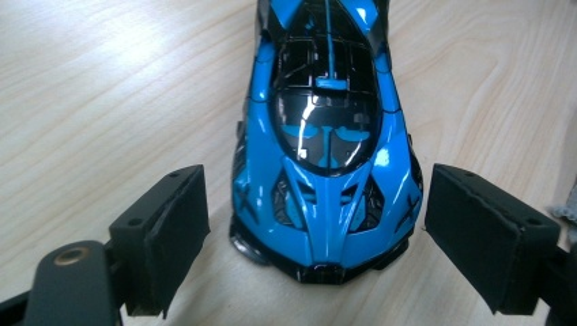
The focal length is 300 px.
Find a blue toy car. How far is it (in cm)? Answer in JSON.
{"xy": [327, 179], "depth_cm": 9.8}
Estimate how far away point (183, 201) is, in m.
0.07
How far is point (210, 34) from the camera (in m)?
0.17
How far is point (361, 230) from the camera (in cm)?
9.5
